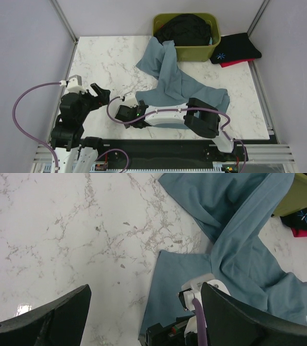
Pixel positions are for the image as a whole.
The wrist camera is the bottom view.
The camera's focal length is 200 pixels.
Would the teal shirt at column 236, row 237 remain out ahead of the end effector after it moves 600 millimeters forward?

No

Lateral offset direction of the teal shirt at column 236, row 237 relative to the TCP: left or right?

Right

